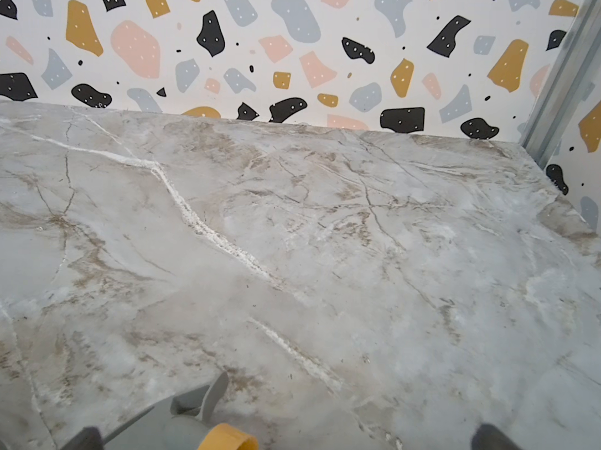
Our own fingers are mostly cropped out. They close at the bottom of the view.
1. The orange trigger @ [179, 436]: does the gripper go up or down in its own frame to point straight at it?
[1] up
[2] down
2
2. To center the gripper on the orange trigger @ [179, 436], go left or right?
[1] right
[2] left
2
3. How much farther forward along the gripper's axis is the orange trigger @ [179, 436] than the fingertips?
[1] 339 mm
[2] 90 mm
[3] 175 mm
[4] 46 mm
4
